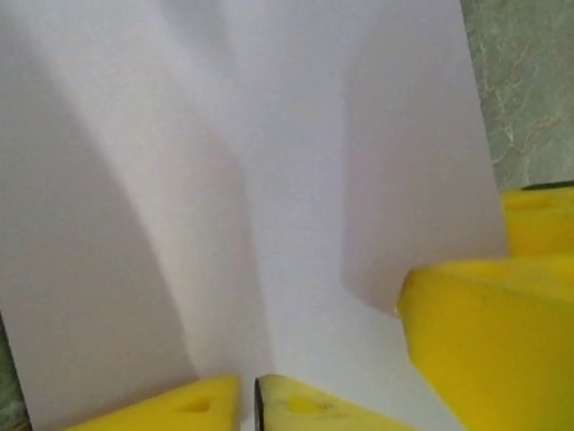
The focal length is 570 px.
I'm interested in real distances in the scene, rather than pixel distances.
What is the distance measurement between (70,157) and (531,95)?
0.476ft

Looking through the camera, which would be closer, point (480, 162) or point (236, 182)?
point (236, 182)

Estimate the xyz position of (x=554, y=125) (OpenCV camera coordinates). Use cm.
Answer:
(8.5, -2.9, 19.0)

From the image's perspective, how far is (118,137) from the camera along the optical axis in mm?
75

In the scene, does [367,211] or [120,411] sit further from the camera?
[367,211]

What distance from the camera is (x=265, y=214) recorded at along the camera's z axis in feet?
0.32

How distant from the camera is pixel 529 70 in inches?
6.68

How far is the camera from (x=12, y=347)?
6.9 centimetres

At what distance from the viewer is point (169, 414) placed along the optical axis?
0.256 ft

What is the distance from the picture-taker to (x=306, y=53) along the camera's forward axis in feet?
0.33

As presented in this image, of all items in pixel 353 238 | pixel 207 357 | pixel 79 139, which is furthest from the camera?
pixel 353 238

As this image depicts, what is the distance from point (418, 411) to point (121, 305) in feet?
0.27

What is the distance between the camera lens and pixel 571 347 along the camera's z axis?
0.08 metres

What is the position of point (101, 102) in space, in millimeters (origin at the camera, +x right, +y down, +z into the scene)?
(-24, -15, 72)

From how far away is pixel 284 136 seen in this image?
3.85 inches

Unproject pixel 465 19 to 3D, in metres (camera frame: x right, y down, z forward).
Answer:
(0.042, -0.047, 0.139)

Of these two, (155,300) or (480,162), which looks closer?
(155,300)

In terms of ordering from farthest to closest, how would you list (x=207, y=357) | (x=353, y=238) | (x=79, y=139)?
(x=353, y=238)
(x=207, y=357)
(x=79, y=139)

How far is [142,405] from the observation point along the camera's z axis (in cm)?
8.1

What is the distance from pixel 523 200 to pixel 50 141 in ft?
0.35

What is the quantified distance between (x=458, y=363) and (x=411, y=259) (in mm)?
33

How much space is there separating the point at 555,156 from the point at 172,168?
0.15m
